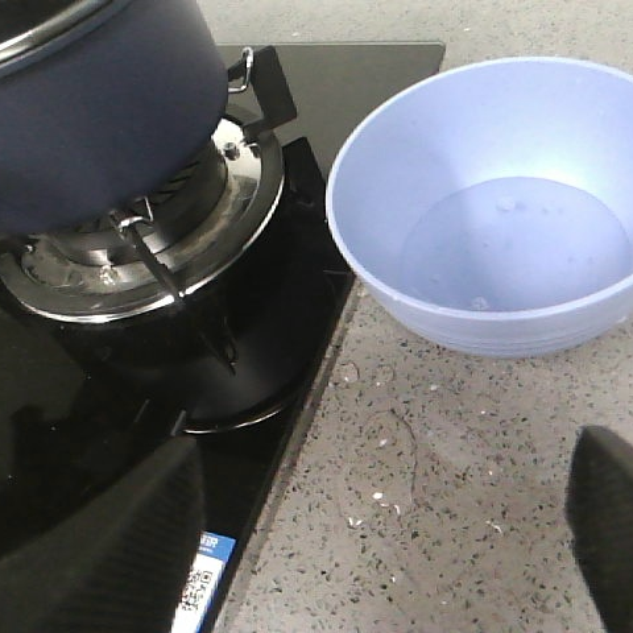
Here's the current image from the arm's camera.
Q1. Looking at a transparency of this image from its reverse side, is the bowl located at (516, 198) to the right or left?
A1. Left

Q2. If you had to point to where the bowl located at (516, 198) is, would you point right or left of centre?
A2. Right

Q3. Would someone who claims the pot located at (94, 98) lies left of the image centre be mistaken?
A3. No

